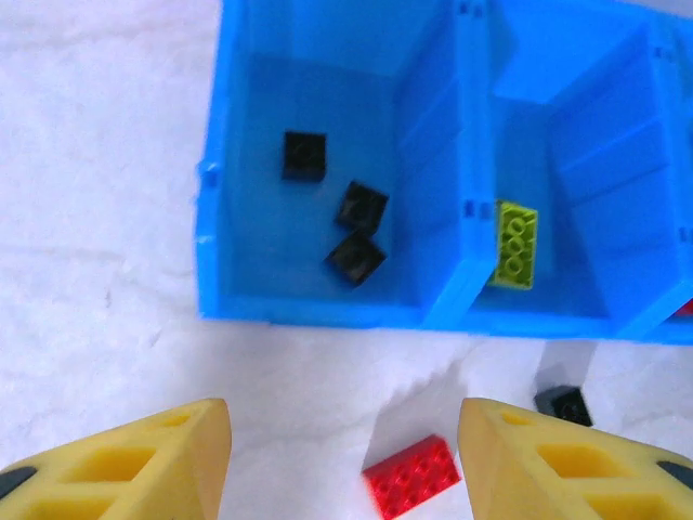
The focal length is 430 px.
**Determine whether the point at (245, 479) is located at a distance greater than 50 centimetres from the camera. (Y/N)**
N

**Tell me the distance between the point at (504, 139) and the point at (285, 478).**
roughly 33.9 centimetres

**Could you estimate how much farther the point at (335, 222) is from the camera than the point at (434, 295)?**
7.0 centimetres, approximately.

**Estimate the distance that separates the point at (434, 295) and the point at (293, 152).**
Estimated: 14.8 centimetres.

**how far away is the point at (293, 152) from the camera in this shot**
The point at (293, 152) sits about 31.7 centimetres away.

**How far does the camera sit from the point at (515, 294)?**
35.7 centimetres.

**Measure the straight-line distance from the point at (335, 222) to the point at (515, 294).**
Looks like 16.4 centimetres.

**What's the camera's distance to the point at (504, 139)?**
Roughly 39.1 centimetres from the viewpoint.

